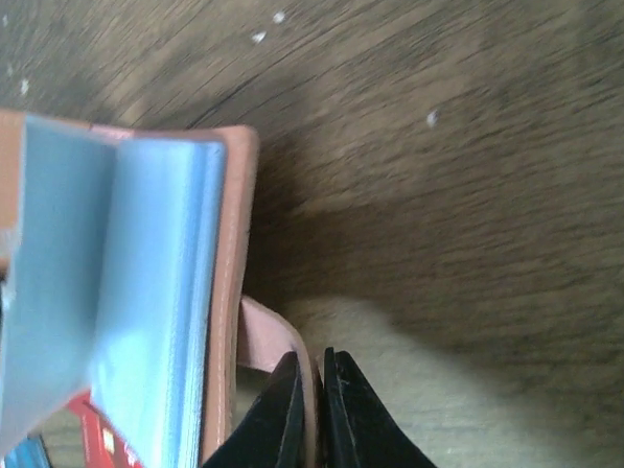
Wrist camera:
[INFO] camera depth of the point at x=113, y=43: 15.4 cm
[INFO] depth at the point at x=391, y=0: 9.4 cm
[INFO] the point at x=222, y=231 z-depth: 9.5 cm
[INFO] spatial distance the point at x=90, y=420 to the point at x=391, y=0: 22.7 cm
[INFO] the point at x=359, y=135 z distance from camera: 10.4 cm
